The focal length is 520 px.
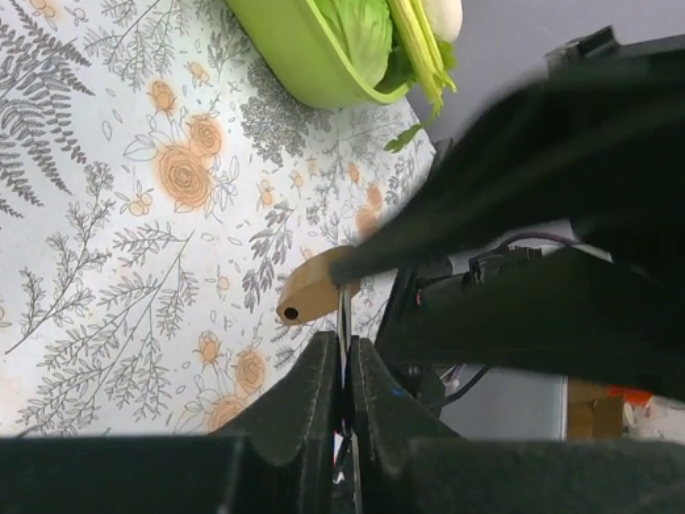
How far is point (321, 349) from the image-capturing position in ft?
0.417

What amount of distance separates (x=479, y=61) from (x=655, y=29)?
19.6 centimetres

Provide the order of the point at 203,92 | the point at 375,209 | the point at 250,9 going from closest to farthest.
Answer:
the point at 203,92 < the point at 250,9 < the point at 375,209

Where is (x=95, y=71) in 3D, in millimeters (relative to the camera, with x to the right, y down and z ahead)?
(-150, -112, 318)

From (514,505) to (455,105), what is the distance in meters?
0.736

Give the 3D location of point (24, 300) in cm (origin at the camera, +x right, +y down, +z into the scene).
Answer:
(-15.8, 2.2, 25.5)

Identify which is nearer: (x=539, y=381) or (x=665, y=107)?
(x=665, y=107)

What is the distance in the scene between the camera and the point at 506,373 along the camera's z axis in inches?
29.82

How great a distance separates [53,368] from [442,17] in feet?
1.414

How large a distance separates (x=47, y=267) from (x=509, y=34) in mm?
579

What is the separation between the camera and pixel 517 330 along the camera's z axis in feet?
0.444

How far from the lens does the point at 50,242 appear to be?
27.2 cm

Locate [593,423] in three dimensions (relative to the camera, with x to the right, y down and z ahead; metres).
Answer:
(1.012, 0.672, 2.020)

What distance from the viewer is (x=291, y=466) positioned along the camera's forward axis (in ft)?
0.206

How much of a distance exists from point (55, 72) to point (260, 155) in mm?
160

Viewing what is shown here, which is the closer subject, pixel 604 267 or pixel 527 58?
pixel 604 267

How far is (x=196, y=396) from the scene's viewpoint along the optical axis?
0.321 metres

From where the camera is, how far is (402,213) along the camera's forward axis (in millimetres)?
160

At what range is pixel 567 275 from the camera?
14.6 cm

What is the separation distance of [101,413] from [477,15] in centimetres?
59.2

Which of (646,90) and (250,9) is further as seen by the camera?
(250,9)

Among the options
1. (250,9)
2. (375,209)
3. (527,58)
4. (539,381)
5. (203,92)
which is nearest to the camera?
(203,92)

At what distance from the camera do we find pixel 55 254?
27.3 cm
